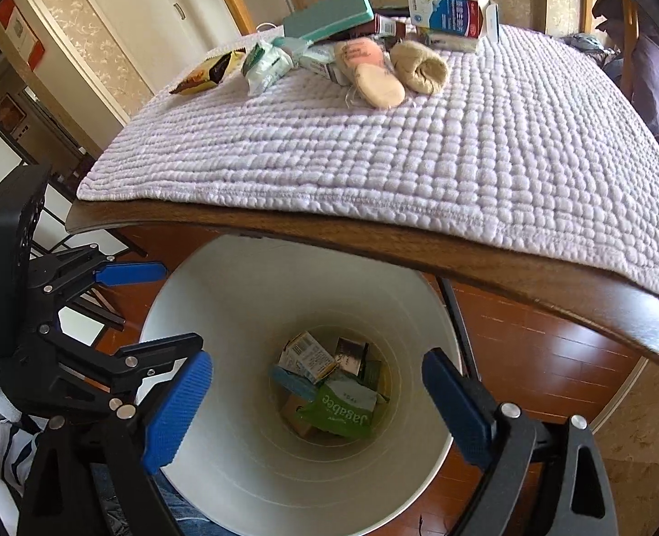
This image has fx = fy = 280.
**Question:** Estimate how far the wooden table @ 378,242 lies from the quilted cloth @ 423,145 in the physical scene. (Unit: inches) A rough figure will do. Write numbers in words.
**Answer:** three inches

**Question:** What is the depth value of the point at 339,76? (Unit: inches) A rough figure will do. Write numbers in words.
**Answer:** seven inches

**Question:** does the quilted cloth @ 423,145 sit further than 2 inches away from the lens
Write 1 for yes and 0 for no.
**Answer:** 1

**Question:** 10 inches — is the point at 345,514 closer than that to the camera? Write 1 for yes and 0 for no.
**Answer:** 1

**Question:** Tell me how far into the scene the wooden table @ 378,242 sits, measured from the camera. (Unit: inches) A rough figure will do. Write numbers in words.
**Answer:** five inches

